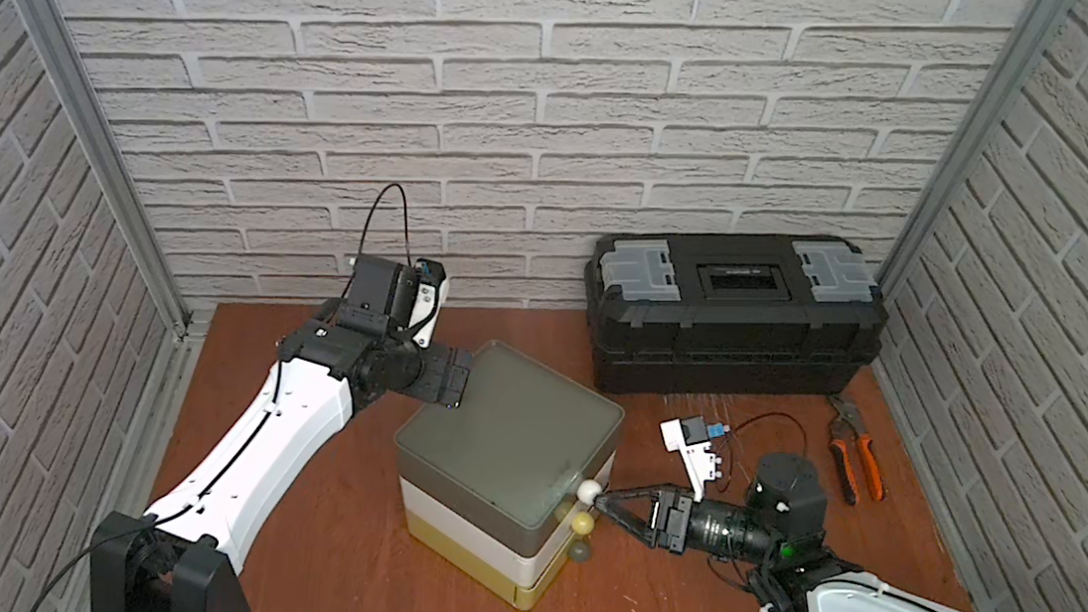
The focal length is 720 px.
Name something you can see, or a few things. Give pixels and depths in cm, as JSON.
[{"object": "black plastic toolbox", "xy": [785, 279], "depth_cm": 104.3}]
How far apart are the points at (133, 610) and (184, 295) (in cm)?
85.8
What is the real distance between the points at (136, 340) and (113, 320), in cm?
7.9
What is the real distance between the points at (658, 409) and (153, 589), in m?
0.792
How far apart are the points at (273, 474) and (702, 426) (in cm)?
45.9
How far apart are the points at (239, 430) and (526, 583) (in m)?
0.436
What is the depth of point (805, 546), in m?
0.698
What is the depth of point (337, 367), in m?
0.589
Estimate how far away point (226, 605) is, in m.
0.468
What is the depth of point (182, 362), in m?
1.195
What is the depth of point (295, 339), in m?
0.609
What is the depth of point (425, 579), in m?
0.934
